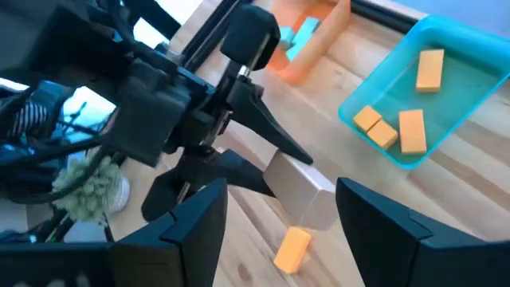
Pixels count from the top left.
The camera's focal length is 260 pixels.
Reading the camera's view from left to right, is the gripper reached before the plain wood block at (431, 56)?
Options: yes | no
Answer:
yes
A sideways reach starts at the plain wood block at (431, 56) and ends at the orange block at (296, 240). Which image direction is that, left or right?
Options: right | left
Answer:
left
